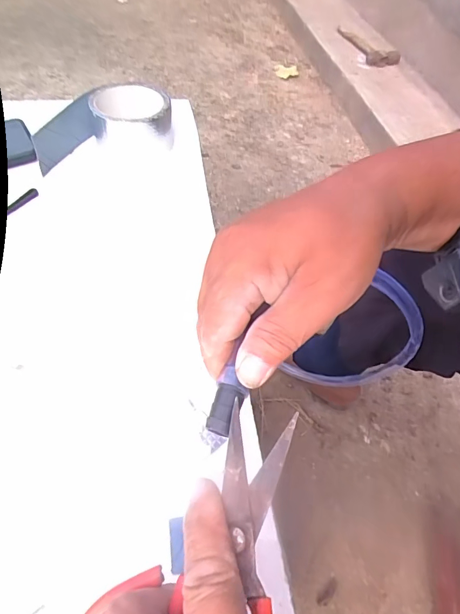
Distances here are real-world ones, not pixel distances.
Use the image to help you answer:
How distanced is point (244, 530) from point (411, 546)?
53.6cm

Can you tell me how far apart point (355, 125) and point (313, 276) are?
1261mm

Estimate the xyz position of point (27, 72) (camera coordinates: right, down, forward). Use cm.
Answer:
(-66.9, -77.6, 131.2)

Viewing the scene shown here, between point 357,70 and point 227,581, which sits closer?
point 227,581

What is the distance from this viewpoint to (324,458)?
65.2 cm

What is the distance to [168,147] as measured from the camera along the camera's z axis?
0.506 meters

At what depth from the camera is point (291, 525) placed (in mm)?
573

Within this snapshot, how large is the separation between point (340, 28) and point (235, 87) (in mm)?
552

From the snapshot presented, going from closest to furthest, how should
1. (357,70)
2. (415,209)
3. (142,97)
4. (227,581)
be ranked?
(227,581) → (415,209) → (142,97) → (357,70)

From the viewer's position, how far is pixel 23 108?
0.554 meters

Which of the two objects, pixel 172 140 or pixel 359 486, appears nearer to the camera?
pixel 172 140

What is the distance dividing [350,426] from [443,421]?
0.165 metres

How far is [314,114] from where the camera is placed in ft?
4.197

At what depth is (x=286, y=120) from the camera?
4.100 ft

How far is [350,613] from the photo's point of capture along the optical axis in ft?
1.745

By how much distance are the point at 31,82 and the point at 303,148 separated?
0.898 m

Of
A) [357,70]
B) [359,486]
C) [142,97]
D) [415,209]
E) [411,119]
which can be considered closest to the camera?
[415,209]

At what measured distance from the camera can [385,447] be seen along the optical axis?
2.201ft

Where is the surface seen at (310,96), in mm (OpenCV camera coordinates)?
(277, -721, 1360)

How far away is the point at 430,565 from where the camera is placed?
558 mm

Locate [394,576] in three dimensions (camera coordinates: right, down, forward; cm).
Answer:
(22.9, 37.5, 55.1)

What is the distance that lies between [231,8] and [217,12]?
6.4 centimetres
